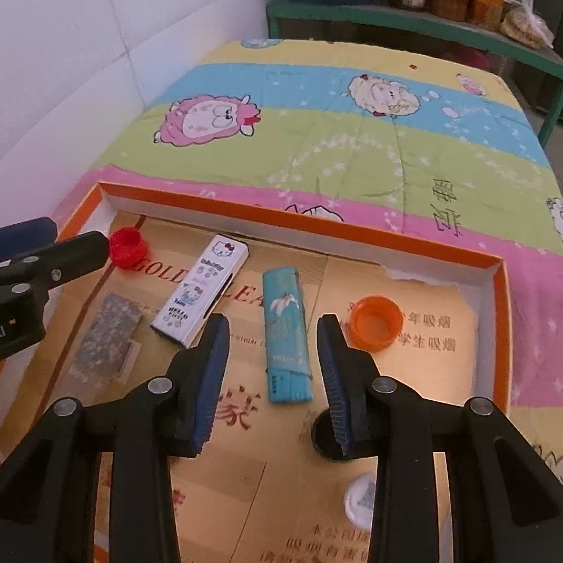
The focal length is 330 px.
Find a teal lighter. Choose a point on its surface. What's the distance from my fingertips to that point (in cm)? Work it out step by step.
Where the fingertips would meet: pixel (277, 328), depth ≈ 12.9 cm
Teal lighter: pixel (288, 366), depth ≈ 15.5 cm
Ahead = object depth − fingertip depth = 15.5 − 12.9 = 2.6 cm
Right of the fingertips ≈ 0.6 cm
Down from the fingertips ≈ 2.8 cm
Distance = √(ahead² + right² + down²) = √(2.6² + 0.6² + 2.8²) = 3.9 cm
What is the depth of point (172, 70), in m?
0.417
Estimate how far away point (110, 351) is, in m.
0.165
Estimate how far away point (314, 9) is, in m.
0.633
